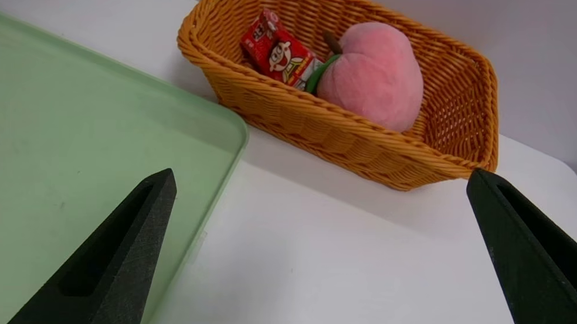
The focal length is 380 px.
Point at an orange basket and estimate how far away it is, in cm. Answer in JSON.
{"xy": [457, 78], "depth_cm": 42.5}
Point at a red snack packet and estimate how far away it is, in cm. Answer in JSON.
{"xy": [285, 60], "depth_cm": 37.3}
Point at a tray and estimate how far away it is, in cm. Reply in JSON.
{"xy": [46, 125], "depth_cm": 32.7}
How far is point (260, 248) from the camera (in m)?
0.320
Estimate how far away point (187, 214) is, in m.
0.318
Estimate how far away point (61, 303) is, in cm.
7.0
